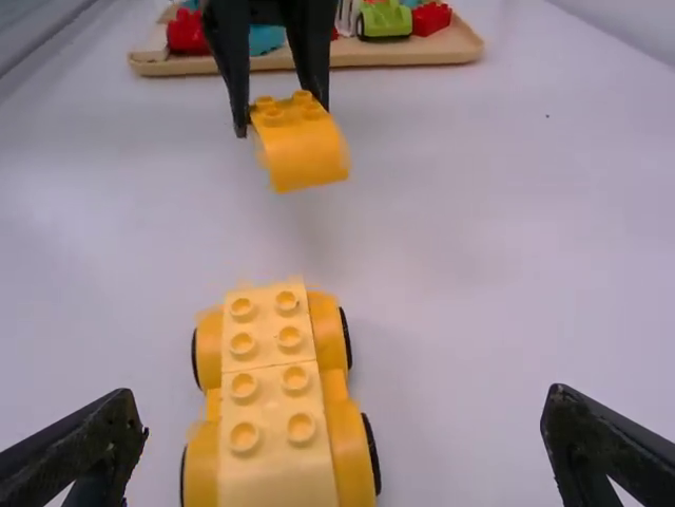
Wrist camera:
estimated width of the held block (centimeters): 3.3
Distance (the car seen at (x=277, y=401), the held block seen at (x=301, y=148)) (centimeters): 9.6
